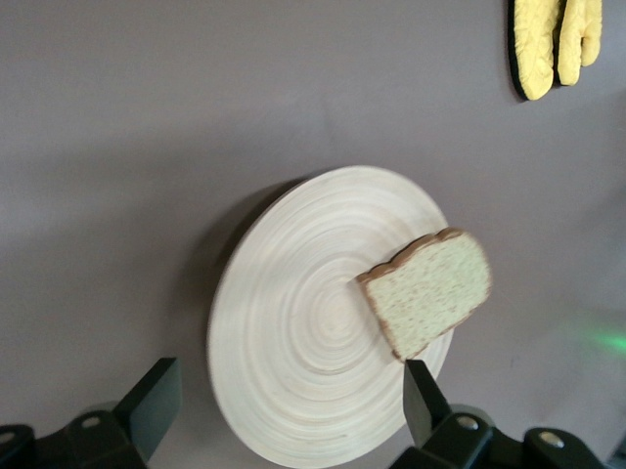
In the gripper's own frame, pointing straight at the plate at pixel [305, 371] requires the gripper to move down.
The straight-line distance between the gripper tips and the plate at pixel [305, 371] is 0.232 metres.
